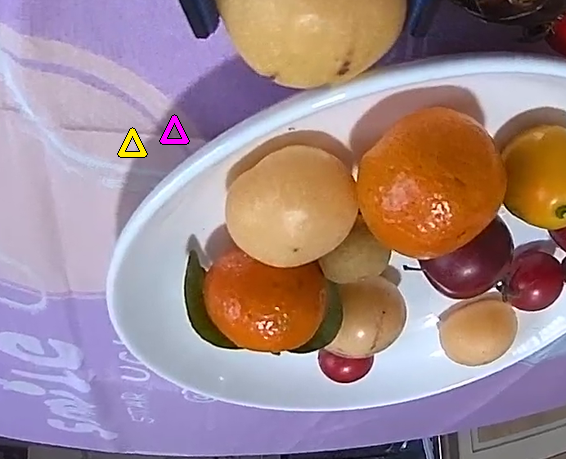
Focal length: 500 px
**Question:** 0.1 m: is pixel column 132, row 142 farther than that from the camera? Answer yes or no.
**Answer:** Yes

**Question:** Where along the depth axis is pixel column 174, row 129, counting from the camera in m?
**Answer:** 0.170

